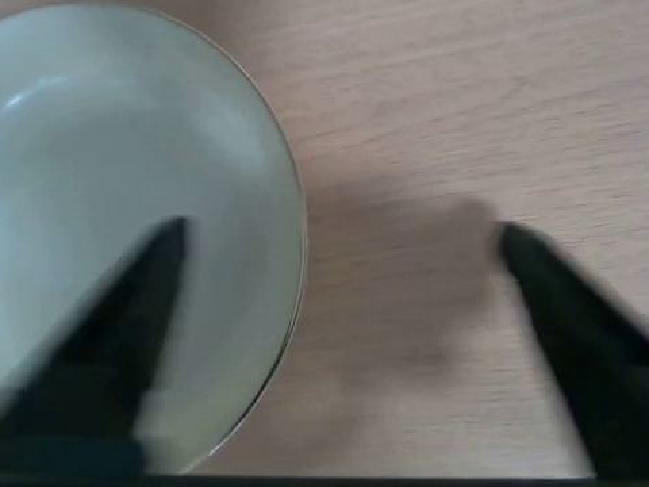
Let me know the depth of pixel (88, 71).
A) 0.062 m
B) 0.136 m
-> B) 0.136 m
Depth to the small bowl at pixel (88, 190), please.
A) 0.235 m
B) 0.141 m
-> B) 0.141 m
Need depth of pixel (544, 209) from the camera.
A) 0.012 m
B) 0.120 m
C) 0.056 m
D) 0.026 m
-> B) 0.120 m
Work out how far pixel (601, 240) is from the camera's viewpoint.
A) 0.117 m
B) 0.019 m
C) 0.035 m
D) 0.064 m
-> A) 0.117 m
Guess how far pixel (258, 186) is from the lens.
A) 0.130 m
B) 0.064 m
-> A) 0.130 m
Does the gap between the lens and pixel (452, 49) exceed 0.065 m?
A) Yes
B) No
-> A) Yes
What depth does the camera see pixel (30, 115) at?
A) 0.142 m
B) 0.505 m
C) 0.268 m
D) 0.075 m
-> A) 0.142 m
